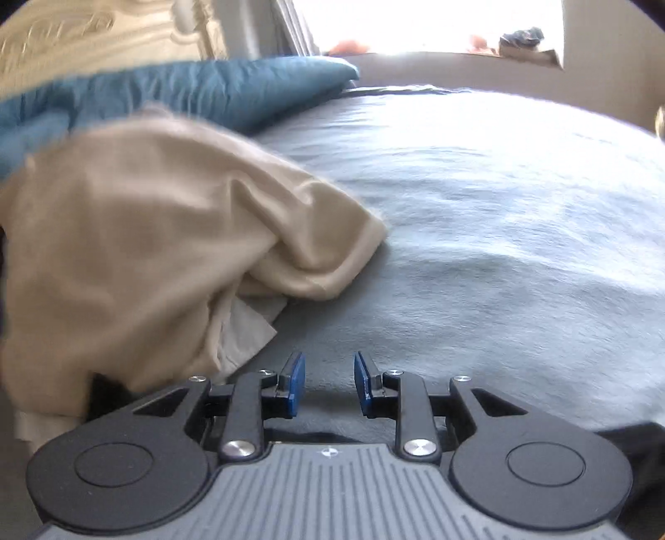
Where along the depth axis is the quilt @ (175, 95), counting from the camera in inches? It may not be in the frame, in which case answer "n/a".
20.3 inches

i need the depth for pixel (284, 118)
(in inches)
29.4 inches

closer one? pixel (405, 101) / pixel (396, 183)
Pixel (396, 183)

